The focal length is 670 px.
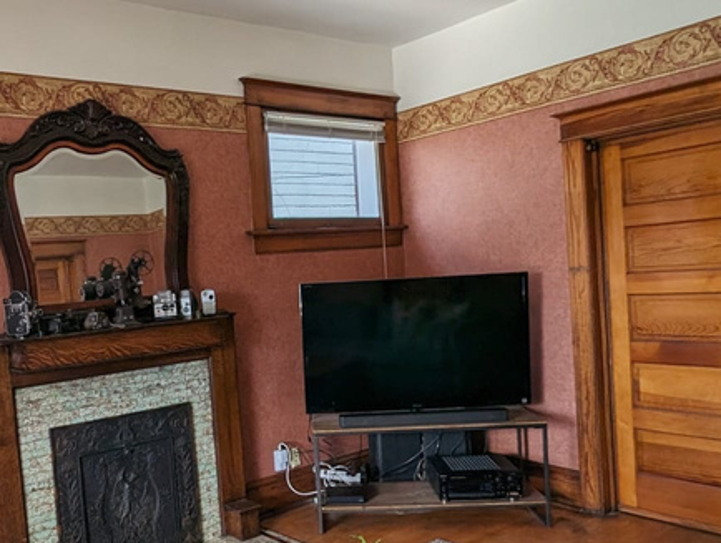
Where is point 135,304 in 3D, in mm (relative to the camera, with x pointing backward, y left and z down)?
(-3212, 1149, 173)

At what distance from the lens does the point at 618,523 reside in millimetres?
3623

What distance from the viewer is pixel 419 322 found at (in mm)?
3754

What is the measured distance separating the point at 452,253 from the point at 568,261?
744 millimetres

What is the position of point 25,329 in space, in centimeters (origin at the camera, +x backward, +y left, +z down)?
(-276, 150, 26)

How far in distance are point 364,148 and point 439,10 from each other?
0.92 m

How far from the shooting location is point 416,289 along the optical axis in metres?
3.77

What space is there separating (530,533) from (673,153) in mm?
1979

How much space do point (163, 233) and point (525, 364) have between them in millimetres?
2051

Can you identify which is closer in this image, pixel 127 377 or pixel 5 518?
pixel 5 518

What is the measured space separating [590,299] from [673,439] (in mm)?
791

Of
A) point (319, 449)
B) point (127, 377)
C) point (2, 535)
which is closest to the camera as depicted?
point (2, 535)

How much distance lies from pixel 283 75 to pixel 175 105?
0.79 metres

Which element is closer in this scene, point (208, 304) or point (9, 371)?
point (9, 371)

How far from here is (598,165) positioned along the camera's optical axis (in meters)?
3.82

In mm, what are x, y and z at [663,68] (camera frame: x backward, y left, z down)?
(-3537, -1381, -944)

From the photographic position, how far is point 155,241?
3.37m

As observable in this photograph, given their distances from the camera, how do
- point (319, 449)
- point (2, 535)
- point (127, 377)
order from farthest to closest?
point (319, 449) > point (127, 377) > point (2, 535)

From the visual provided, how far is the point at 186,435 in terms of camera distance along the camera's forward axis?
3.33 metres

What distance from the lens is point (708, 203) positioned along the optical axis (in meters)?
3.46

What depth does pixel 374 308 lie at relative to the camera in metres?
3.73

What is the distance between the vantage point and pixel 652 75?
3.57 meters

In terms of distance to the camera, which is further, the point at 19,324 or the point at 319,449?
the point at 319,449
